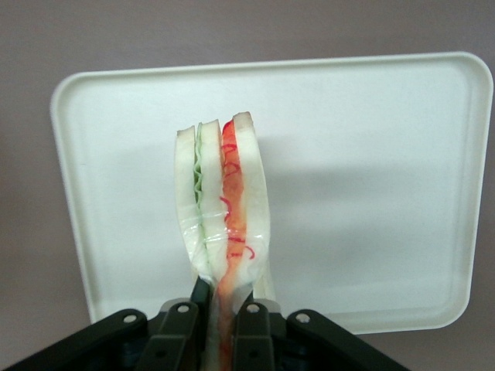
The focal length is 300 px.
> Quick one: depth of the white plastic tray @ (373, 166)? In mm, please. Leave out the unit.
278
